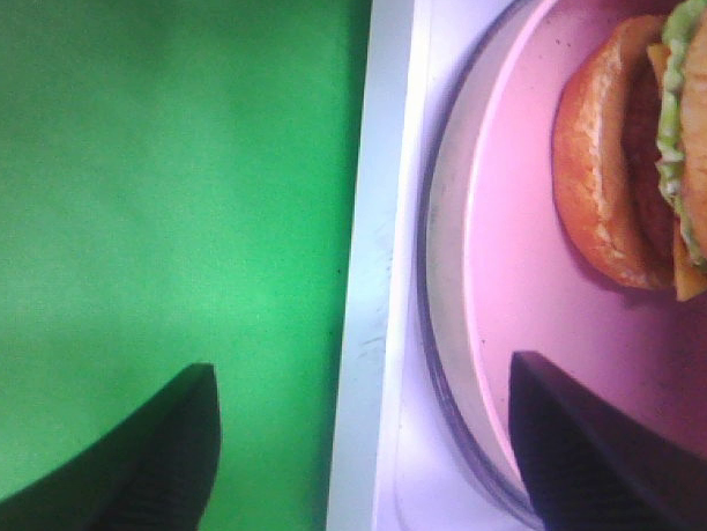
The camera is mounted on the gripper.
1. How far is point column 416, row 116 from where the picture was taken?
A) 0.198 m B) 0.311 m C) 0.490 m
A)
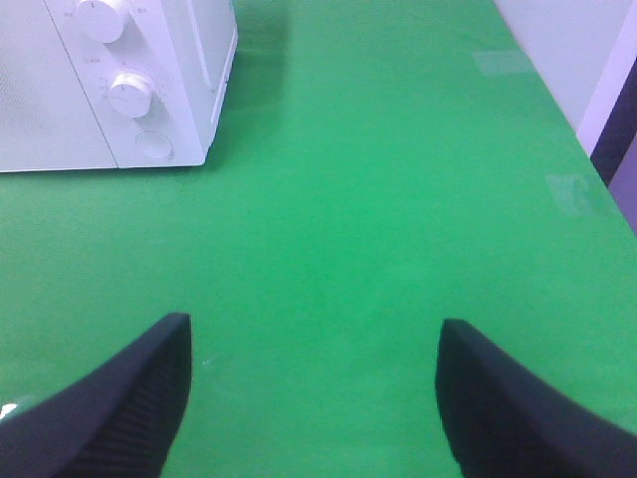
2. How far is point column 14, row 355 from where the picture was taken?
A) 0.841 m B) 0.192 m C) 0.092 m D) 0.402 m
D)
